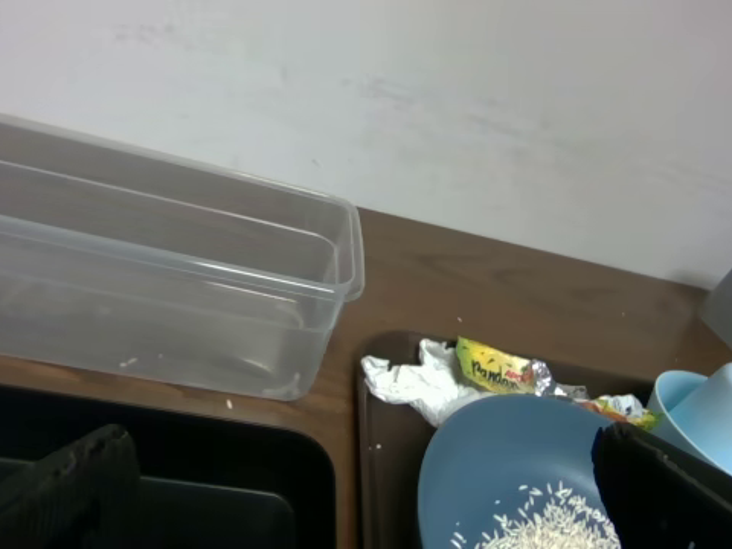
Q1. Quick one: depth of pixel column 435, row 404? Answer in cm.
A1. About 34.0 centimetres

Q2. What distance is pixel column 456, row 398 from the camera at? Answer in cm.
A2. About 34.8 centimetres

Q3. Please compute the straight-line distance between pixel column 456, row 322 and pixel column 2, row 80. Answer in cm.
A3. About 54.0 centimetres

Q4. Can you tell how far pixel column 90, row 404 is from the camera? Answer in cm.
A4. About 23.3 centimetres

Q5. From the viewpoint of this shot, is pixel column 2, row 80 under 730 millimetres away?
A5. Yes

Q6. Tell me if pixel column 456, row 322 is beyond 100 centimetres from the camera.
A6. No

